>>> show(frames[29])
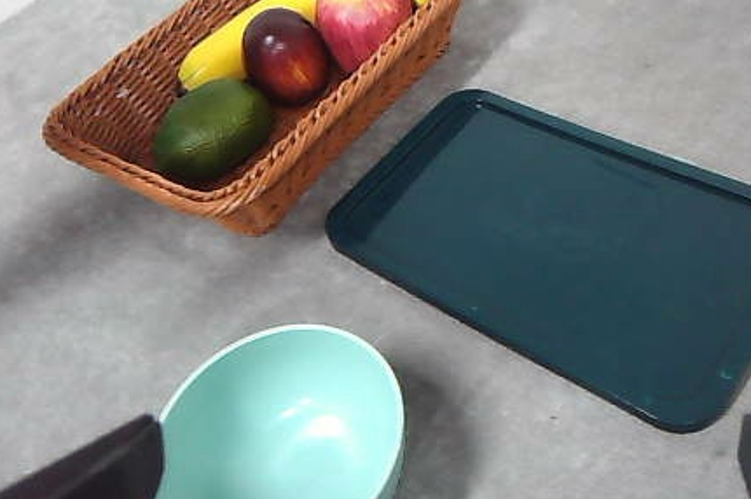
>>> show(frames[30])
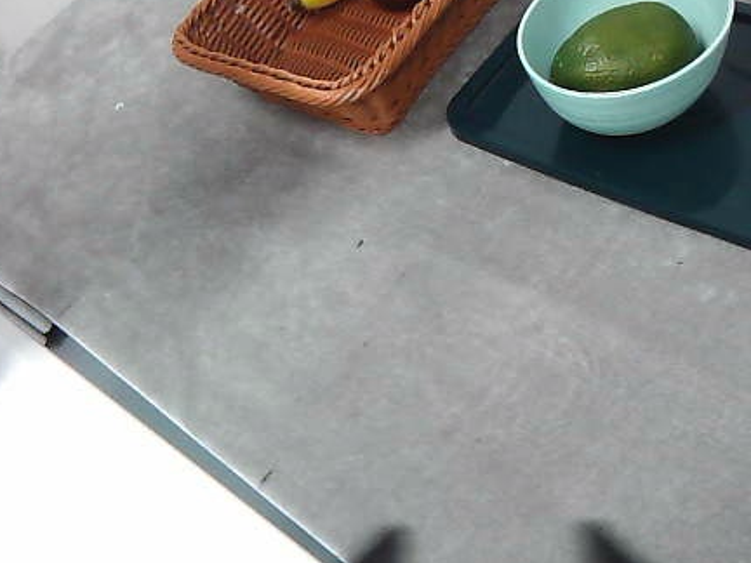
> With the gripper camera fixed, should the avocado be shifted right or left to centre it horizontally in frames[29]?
right
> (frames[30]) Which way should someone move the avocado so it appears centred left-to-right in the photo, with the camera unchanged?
left
